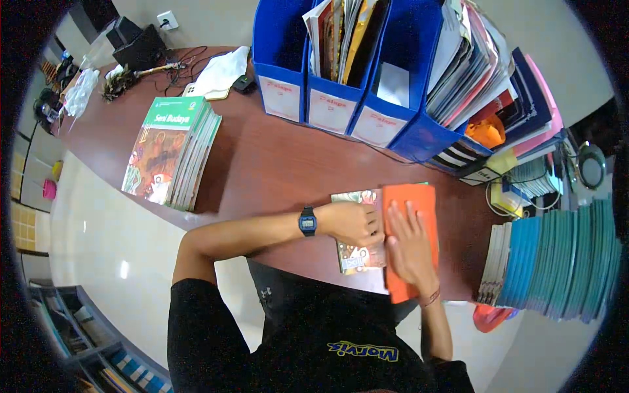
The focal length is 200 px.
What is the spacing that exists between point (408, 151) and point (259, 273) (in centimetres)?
55.3

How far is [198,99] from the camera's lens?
0.357 m

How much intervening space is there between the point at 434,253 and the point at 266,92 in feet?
1.719

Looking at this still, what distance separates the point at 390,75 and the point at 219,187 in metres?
0.458

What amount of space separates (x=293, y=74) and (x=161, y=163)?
0.319 m

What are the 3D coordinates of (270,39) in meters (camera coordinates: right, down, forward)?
(-0.087, -0.272, 0.275)

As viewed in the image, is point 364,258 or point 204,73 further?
point 204,73

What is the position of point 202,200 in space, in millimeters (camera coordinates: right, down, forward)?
(-276, 18, 417)

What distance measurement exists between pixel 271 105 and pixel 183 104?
214mm

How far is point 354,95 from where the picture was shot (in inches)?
13.17

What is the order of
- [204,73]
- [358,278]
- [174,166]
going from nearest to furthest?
1. [174,166]
2. [358,278]
3. [204,73]

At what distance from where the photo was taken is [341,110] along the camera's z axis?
1.254 ft

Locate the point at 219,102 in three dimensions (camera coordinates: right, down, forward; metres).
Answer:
(-0.283, -0.253, 0.476)

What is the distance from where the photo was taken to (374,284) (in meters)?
0.407

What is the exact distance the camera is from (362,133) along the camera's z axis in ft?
1.460

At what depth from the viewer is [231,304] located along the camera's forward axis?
930mm

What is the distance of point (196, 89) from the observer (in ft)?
1.549

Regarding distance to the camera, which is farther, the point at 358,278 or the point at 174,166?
the point at 358,278

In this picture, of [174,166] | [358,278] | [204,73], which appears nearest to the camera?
[174,166]

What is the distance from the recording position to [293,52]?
28.4 cm

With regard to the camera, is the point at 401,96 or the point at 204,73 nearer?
the point at 401,96

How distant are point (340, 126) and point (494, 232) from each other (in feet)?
1.879

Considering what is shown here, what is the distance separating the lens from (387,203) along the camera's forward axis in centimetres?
43.1
